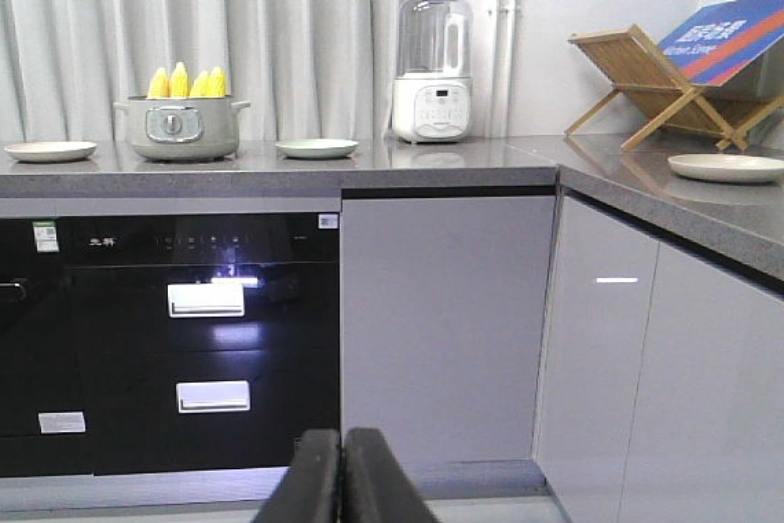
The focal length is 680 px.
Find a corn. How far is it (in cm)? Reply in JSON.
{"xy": [158, 90], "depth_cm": 158.8}
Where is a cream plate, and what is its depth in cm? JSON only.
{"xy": [30, 152], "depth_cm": 150.2}
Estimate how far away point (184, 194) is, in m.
1.417
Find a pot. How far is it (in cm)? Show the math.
Pixel: (168, 130)
Endpoints: (127, 128), (237, 128)
Apparent span = 237 - 127 = 110 px
True span ≈ 23.9 cm
Distance = focal length * true span / apparent span = 680 * 23.9 / 110 = 147.7 cm
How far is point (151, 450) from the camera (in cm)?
163.7
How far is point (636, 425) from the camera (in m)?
1.138
